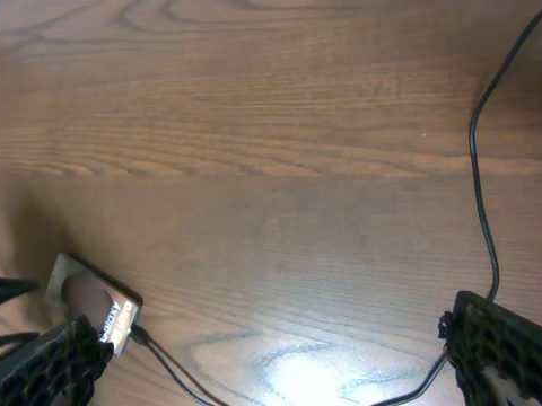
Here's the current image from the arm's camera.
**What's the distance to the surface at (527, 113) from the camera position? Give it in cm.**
approx. 35.1 cm

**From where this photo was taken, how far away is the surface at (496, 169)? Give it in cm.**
approx. 35.4 cm

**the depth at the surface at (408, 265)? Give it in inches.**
approx. 14.5 in

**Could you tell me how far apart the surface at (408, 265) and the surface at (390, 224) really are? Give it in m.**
approx. 0.044 m

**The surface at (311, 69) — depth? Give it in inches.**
approx. 17.1 in

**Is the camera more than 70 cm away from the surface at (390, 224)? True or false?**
false

